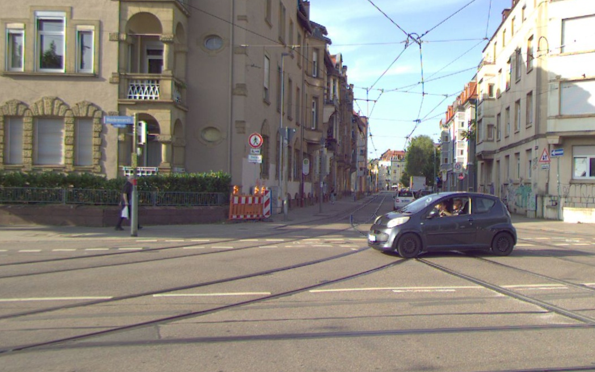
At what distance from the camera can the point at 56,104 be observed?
77.5 feet

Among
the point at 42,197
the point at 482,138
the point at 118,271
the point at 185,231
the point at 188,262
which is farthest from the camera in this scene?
the point at 482,138

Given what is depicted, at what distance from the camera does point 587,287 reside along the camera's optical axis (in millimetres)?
7969

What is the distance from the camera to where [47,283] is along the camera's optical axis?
800cm

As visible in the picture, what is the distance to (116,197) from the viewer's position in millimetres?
18229

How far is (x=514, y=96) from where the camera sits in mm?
36465

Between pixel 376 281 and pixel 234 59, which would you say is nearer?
pixel 376 281

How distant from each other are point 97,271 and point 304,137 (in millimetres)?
34289

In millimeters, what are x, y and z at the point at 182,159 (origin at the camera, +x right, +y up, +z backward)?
(-4969, 1106, -25247)

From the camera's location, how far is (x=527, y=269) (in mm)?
9832

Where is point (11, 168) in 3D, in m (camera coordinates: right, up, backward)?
(-9.64, 0.57, -20.22)

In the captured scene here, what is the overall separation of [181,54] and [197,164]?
4635 mm

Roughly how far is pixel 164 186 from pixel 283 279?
13.7 m

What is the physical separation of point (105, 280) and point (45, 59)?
22.1 meters

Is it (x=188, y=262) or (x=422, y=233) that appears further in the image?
(x=422, y=233)

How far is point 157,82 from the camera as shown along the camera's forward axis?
2336 centimetres

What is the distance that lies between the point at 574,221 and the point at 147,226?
58.1 feet

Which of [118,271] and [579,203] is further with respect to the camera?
[579,203]

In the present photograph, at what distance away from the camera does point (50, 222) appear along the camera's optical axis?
1820cm

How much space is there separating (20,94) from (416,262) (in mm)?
19475

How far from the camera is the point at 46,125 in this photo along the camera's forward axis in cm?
2397

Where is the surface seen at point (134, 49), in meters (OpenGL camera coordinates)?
(-7.02, 5.74, -25.41)

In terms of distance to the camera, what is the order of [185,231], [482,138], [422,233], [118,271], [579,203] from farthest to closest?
[482,138], [579,203], [185,231], [422,233], [118,271]
